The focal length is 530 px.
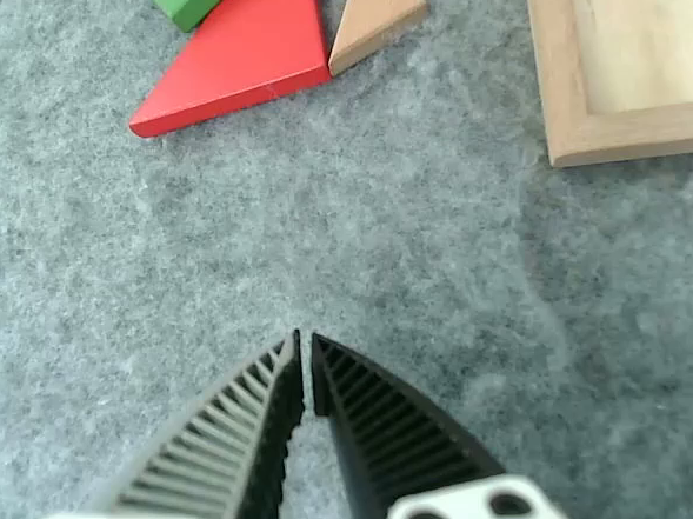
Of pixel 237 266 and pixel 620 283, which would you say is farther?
pixel 237 266

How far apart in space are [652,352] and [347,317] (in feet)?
0.270

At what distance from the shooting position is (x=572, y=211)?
0.489 ft

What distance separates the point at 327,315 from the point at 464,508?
9.4cm

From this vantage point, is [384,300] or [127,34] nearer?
[384,300]

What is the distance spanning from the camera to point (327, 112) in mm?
174

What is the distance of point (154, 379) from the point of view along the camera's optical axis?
0.171 metres

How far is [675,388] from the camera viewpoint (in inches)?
5.40

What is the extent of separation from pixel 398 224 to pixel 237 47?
0.267 feet

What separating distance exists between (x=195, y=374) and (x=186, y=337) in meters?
0.013

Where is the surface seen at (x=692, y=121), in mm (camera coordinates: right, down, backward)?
(85, -34, -132)

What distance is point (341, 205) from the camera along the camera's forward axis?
0.167 metres

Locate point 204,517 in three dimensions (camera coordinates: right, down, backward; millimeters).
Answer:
(-20, 36, -76)

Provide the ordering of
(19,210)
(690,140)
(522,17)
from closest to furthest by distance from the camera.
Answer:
(690,140)
(522,17)
(19,210)

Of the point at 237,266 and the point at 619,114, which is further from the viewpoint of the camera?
the point at 237,266

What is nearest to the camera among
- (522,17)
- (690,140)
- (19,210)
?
(690,140)

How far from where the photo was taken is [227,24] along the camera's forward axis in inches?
7.20

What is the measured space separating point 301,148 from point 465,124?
0.052 metres

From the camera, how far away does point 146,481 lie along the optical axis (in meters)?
0.082

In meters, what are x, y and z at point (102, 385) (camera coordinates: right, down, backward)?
(-0.080, 0.041, -0.175)

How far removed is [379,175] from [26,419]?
0.143m

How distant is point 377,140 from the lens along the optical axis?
0.168m

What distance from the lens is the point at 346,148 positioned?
170 millimetres
